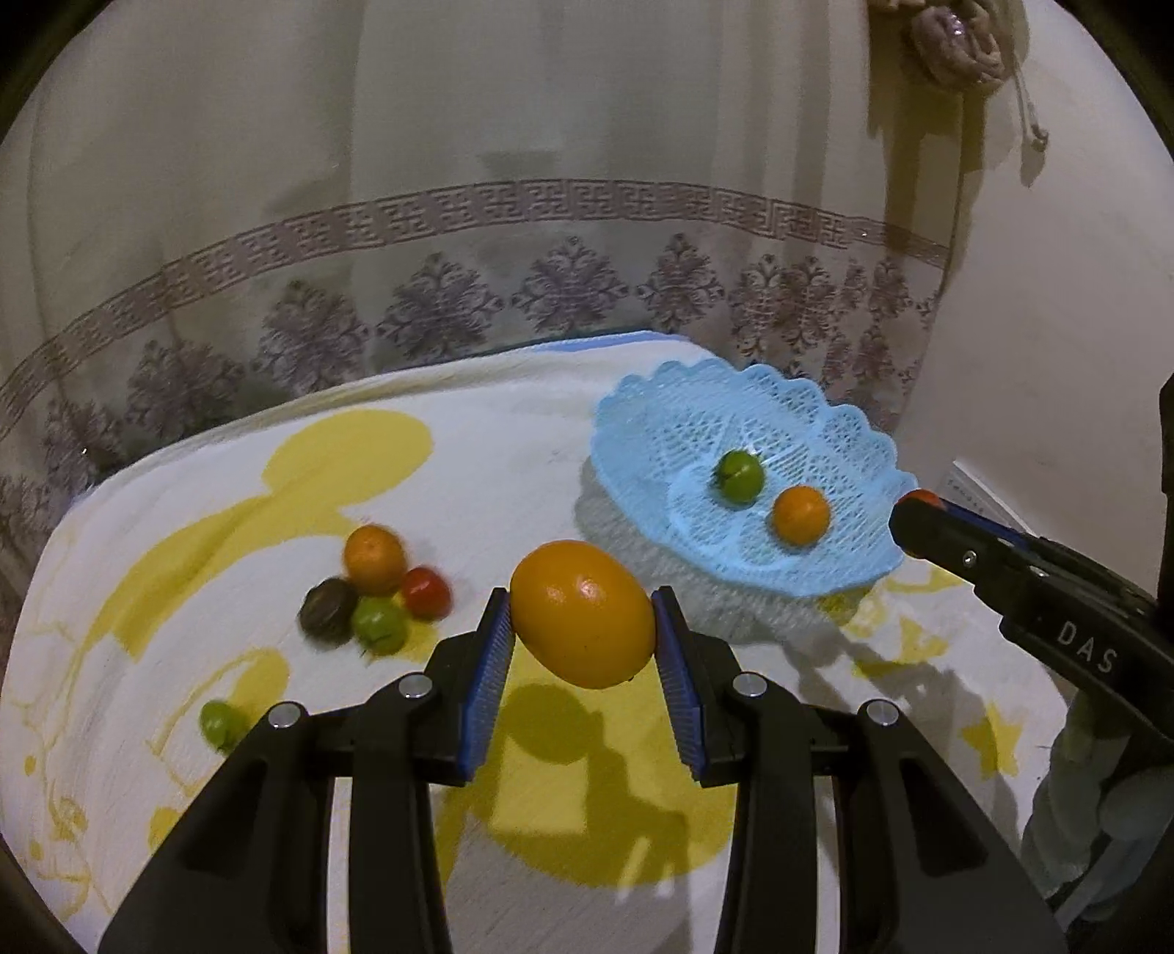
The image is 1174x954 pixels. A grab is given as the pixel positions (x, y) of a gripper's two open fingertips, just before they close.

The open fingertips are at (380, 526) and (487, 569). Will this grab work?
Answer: No

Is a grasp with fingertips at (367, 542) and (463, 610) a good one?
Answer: Yes

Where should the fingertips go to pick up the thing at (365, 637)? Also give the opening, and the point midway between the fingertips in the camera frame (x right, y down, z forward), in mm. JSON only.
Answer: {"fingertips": [[339, 663], [423, 542]], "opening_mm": 90, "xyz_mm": [-111, 64, 227]}

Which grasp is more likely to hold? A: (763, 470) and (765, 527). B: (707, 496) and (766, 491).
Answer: B

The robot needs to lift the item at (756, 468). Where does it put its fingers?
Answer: [[696, 495], [773, 485]]

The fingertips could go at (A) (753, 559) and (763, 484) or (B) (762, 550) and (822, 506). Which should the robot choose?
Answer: B

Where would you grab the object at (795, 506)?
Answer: [[748, 520], [839, 536]]

